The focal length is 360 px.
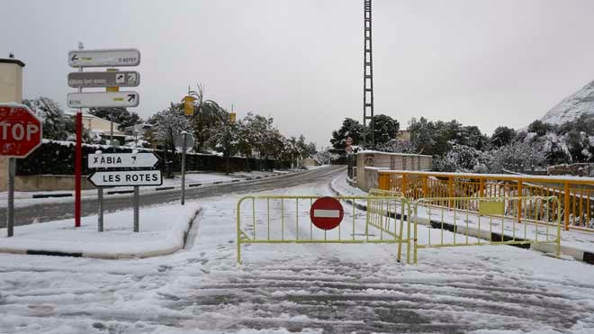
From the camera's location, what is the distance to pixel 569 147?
49.5 m

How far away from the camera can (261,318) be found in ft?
10.9

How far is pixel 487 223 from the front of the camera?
27.7 ft

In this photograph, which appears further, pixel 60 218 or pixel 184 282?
pixel 60 218

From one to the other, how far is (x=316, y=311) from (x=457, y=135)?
70.9m

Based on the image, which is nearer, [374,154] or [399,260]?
[399,260]

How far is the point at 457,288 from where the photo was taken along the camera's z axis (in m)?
4.20

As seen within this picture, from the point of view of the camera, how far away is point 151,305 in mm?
3570

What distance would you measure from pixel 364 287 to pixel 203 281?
1.96 metres

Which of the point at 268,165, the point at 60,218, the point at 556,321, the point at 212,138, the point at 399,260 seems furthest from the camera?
the point at 268,165

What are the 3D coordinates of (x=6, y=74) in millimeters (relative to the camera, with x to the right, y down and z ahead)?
(-13278, -4241, 16250)

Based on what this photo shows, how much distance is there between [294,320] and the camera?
129 inches

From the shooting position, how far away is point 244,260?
532cm

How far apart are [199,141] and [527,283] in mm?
41392

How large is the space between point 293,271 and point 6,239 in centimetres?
482

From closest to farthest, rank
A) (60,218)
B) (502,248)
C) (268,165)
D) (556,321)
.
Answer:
(556,321) < (502,248) < (60,218) < (268,165)

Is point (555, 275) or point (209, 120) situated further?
point (209, 120)

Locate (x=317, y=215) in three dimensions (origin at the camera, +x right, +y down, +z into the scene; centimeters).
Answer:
(32, 76, 558)

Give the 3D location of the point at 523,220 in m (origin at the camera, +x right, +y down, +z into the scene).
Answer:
(5.73, 1.34, 8.99)

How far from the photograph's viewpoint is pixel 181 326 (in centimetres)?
314

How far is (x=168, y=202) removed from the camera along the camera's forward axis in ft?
45.5

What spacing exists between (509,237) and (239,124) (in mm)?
33745

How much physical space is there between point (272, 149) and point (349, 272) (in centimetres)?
4117
